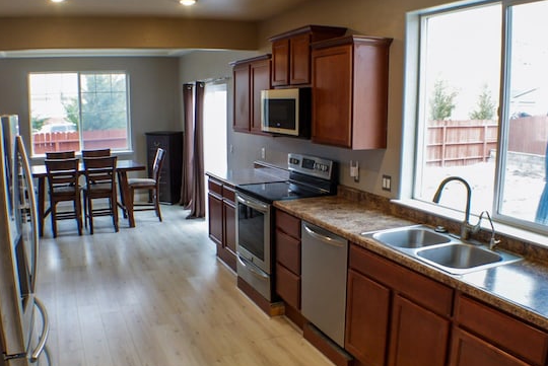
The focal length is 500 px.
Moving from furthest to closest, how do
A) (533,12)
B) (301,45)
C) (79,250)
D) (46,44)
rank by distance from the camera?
(79,250) → (46,44) → (301,45) → (533,12)

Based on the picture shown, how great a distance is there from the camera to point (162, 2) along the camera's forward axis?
13.5 ft

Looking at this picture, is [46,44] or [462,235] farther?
[46,44]

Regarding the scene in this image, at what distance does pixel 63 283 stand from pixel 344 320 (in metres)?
2.91

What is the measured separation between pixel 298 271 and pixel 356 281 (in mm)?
709

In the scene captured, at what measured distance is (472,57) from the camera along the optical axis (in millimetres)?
3019

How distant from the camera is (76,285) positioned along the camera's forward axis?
4625 millimetres

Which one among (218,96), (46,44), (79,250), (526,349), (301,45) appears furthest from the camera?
(218,96)

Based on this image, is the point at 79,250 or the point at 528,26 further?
the point at 79,250

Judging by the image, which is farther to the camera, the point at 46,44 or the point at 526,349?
the point at 46,44

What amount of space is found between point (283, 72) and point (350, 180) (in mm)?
1072

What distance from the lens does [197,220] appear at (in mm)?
7141

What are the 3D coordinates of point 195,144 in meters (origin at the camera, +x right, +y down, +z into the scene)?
(-1.15, -0.56, 7.30)

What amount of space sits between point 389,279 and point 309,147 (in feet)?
6.58

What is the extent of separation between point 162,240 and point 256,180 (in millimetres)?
1987

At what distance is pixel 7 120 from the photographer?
2.09m

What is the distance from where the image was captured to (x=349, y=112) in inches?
132

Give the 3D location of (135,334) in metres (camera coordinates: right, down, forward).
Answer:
(-1.02, 1.11, 3.63)

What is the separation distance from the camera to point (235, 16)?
4.90m

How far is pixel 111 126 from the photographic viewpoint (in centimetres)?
847

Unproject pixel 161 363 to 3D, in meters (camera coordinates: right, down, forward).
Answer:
(-0.73, 1.18, 3.23)

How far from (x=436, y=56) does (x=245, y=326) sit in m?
2.34

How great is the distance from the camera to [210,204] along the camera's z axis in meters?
5.33
